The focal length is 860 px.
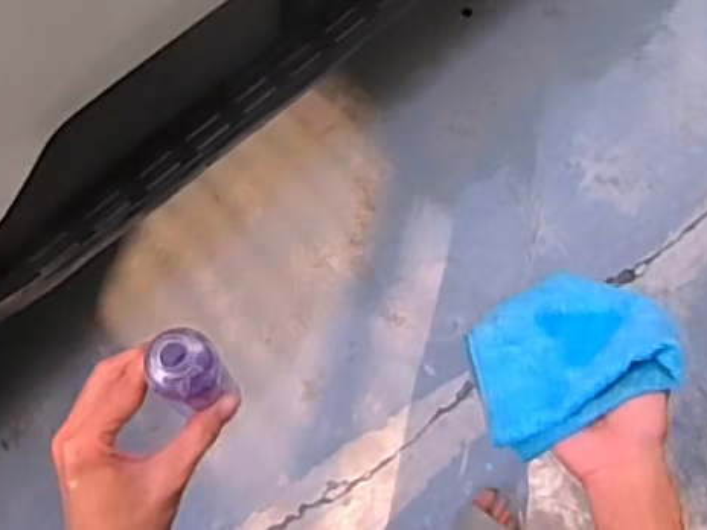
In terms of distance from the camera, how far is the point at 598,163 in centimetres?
185.2

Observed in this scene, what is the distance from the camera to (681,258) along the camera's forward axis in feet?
5.813

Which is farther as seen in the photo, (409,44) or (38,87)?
(409,44)

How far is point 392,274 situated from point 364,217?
14.3cm

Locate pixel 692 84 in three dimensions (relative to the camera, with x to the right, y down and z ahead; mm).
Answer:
(781, -416, 1962)

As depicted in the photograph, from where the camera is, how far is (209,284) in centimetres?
179.0

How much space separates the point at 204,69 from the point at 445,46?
2.541ft

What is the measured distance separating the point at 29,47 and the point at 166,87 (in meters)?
0.222

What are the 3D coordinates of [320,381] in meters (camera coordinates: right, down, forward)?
(-0.063, 0.226, 1.677)

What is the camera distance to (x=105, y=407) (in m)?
0.528

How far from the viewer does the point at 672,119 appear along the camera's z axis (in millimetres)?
1910

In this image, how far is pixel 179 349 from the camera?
1.671ft

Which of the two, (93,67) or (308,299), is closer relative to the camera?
(93,67)

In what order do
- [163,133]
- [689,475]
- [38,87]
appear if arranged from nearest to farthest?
[38,87]
[163,133]
[689,475]

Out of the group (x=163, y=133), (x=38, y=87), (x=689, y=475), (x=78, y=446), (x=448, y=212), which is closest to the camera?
(x=78, y=446)

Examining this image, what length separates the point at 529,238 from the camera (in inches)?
70.42

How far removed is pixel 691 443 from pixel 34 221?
1.230m

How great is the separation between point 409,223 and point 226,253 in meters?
0.390

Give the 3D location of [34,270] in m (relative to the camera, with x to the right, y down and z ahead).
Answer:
(-0.513, 0.009, 1.407)

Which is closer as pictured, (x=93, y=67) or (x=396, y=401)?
(x=93, y=67)

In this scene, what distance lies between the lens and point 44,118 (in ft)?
4.202

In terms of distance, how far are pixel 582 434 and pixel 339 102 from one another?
138.5 centimetres

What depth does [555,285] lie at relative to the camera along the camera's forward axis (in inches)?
29.99
